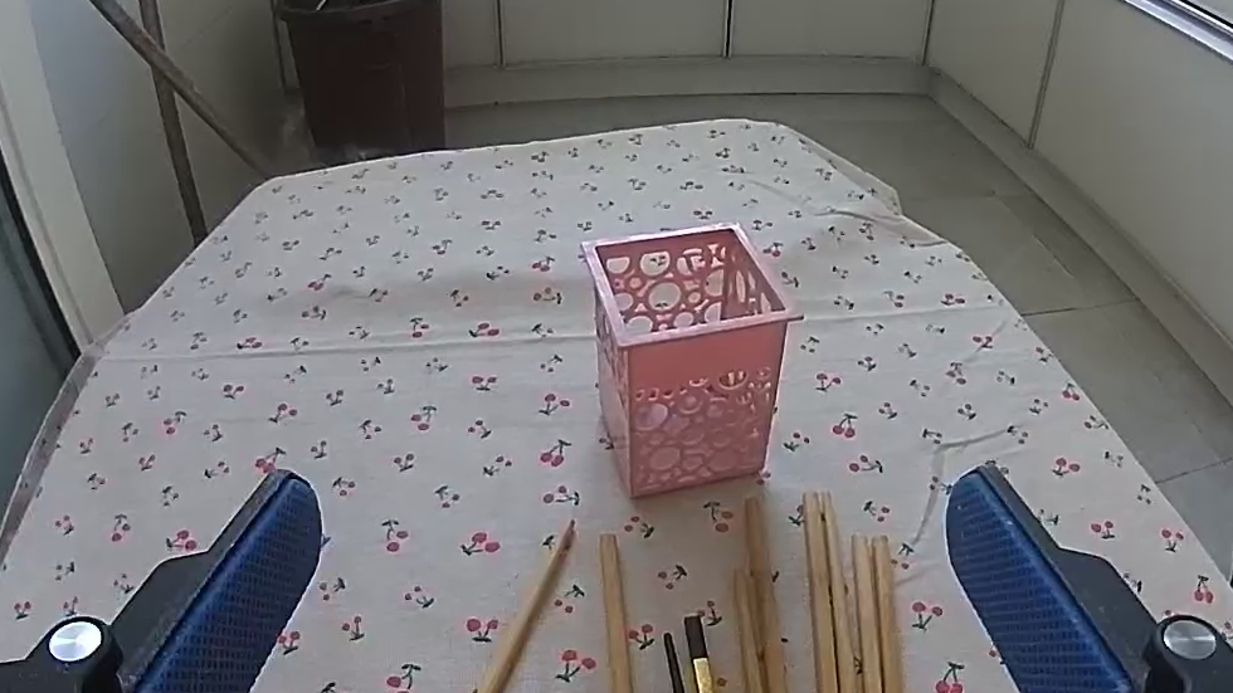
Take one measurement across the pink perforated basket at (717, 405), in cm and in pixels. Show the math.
Actual size ≈ 12.0 cm
Opposite edges: (681, 230), (718, 480)
Apparent size = √((718 - 681)² + (480 - 230)²) = 253 px
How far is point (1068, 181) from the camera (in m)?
1.02
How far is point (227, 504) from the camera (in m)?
0.34
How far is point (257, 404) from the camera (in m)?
0.40
